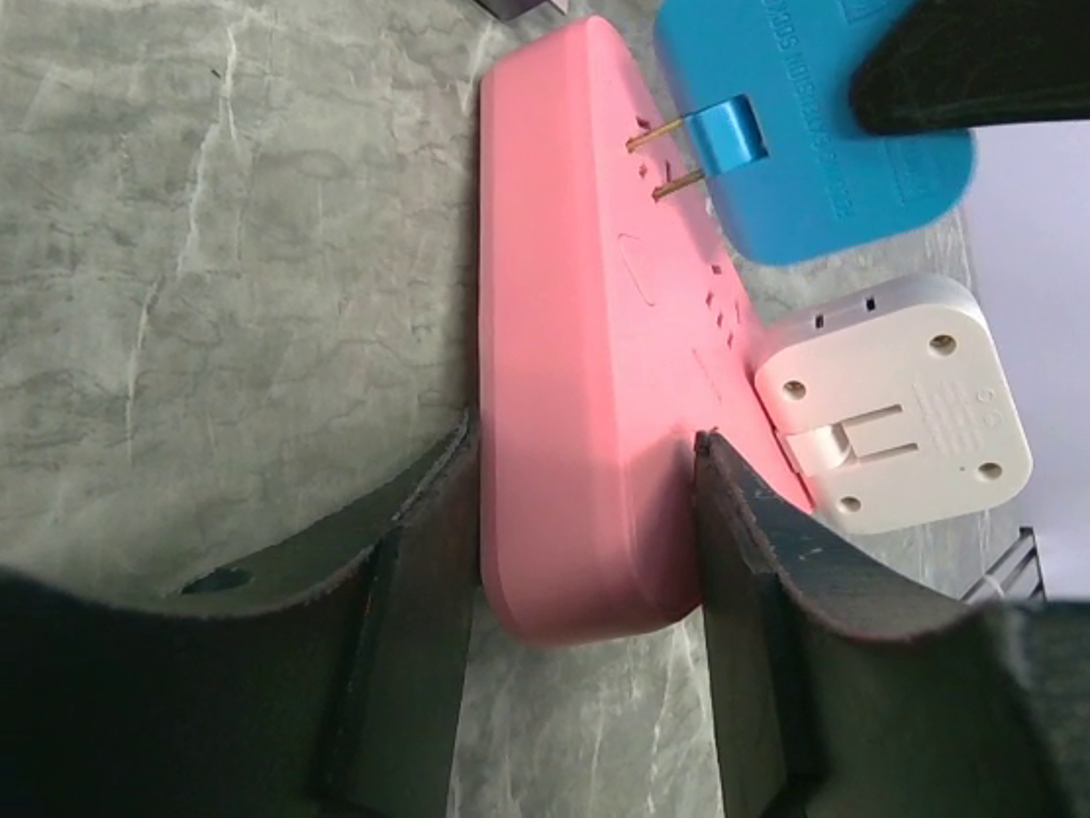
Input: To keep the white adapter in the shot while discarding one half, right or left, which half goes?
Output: Left
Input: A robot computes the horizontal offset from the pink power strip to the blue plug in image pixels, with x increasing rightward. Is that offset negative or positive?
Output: Positive
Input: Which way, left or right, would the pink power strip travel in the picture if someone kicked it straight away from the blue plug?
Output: Left
